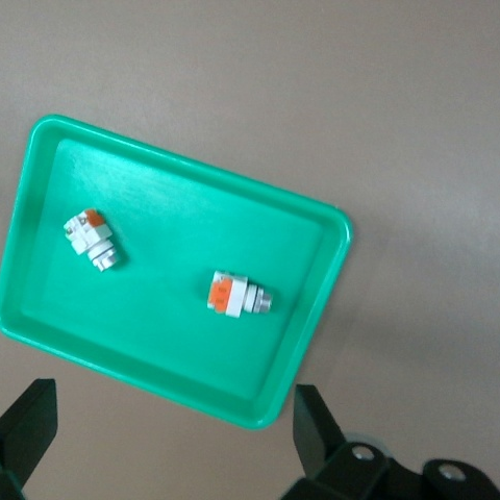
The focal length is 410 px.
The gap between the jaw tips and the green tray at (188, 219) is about 281 millimeters.
